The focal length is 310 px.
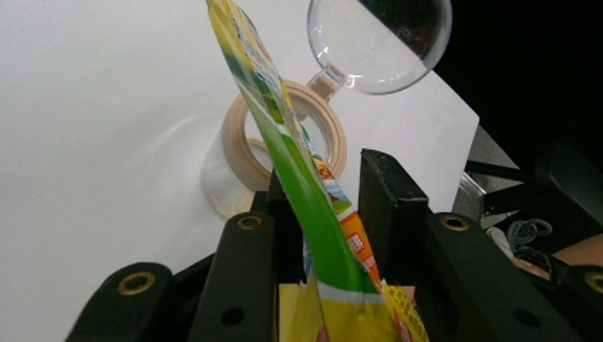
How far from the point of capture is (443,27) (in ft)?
0.54

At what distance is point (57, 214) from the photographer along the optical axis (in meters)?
0.20

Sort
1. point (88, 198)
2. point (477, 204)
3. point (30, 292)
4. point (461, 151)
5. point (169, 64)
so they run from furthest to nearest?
point (477, 204) → point (461, 151) → point (169, 64) → point (88, 198) → point (30, 292)

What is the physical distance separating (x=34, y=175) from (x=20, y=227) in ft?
0.11

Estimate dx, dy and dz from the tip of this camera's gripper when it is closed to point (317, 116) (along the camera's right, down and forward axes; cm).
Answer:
(0.1, -4.0, 10.0)

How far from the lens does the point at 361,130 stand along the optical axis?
34.7 cm

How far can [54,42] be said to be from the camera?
0.24 meters

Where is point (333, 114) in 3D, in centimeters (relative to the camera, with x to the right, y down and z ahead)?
(2.2, -3.8, 21.0)

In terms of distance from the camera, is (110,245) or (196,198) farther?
(196,198)

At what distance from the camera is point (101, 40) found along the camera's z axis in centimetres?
25.2

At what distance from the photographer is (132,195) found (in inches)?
8.91

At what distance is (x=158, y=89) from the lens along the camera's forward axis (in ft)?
0.85

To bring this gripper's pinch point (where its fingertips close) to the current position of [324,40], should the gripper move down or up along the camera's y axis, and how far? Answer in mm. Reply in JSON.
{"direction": "up", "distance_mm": 82}

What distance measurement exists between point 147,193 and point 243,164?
4.10 inches

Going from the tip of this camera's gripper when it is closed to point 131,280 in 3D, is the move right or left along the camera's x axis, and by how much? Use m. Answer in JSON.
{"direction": "left", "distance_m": 0.042}

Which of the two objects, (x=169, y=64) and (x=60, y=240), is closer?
(x=60, y=240)

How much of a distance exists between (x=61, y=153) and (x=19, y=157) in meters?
0.02

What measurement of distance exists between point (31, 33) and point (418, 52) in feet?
0.91

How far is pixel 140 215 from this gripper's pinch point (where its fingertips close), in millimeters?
173

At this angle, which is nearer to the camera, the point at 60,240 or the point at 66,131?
the point at 60,240

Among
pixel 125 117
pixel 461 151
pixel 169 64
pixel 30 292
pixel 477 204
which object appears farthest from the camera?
pixel 477 204

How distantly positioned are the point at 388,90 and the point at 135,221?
0.645 feet

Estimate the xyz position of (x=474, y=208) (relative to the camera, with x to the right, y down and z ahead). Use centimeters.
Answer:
(81.2, 17.6, 144.4)

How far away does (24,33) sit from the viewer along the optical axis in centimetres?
22.9

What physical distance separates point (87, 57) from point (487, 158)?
1.71 m

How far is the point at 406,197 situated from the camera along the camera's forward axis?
2.96 inches

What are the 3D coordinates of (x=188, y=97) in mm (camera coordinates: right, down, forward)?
(-99, -64, 270)
